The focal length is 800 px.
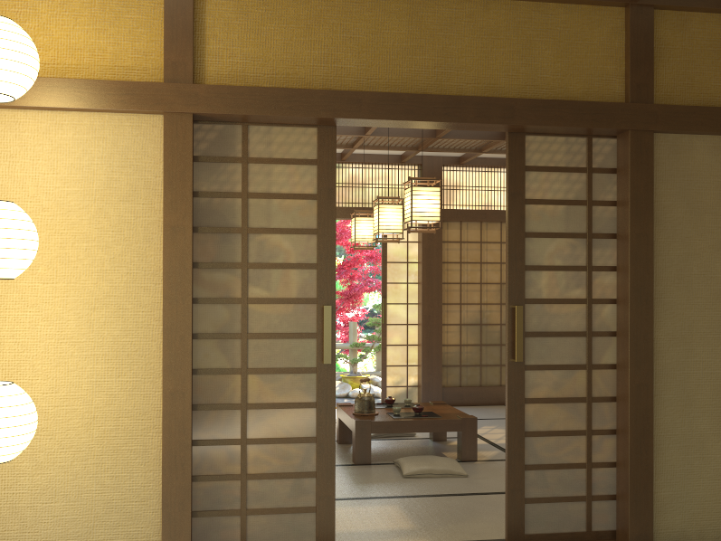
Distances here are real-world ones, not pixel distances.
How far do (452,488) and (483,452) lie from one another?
1.30 metres

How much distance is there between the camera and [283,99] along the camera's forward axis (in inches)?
156

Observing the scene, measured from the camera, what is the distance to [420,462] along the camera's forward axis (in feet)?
19.6

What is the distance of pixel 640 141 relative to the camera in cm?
432

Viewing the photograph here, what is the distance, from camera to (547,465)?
4.36 meters

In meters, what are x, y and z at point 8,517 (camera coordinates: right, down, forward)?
(-1.67, 1.17, 3.75)

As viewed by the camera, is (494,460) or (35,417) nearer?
(35,417)

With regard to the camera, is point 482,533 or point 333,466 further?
point 482,533

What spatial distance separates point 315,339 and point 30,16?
2090mm

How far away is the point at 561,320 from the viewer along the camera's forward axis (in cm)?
440

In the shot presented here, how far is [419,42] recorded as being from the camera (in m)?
4.17

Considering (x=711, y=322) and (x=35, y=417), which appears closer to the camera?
(x=35, y=417)

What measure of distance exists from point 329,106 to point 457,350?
611 centimetres

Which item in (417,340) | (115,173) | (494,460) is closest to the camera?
(115,173)

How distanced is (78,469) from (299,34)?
2.39 m

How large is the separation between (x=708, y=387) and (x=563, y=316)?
89 cm

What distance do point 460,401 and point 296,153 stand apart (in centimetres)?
610

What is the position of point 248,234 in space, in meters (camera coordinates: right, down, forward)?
(-0.58, -0.18, 4.11)

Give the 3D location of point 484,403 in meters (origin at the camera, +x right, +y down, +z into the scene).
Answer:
(1.50, 1.60, 9.70)

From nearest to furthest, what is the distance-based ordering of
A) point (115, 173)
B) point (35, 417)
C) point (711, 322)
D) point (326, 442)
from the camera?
1. point (35, 417)
2. point (115, 173)
3. point (326, 442)
4. point (711, 322)

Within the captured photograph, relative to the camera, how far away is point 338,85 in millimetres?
4084

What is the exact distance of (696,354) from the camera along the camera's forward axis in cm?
440

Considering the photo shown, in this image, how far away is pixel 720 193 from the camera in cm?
445
